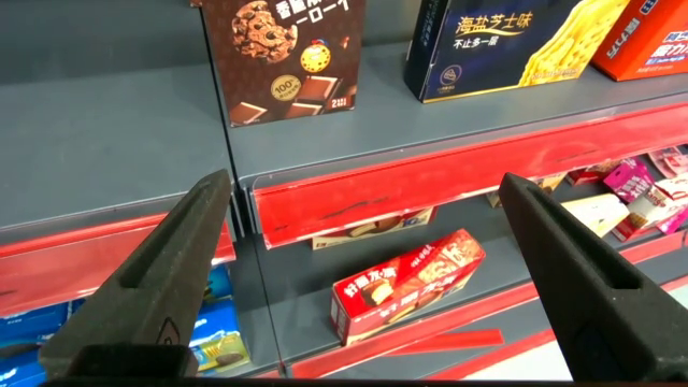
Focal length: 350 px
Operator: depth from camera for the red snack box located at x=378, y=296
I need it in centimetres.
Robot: 46.3 centimetres
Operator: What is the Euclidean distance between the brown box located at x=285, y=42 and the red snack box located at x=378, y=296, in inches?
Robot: 14.1 inches
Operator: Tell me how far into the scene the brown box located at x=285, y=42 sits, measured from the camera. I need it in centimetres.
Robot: 18.7 centimetres
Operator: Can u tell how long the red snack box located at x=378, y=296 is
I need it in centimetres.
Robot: 24.1 centimetres
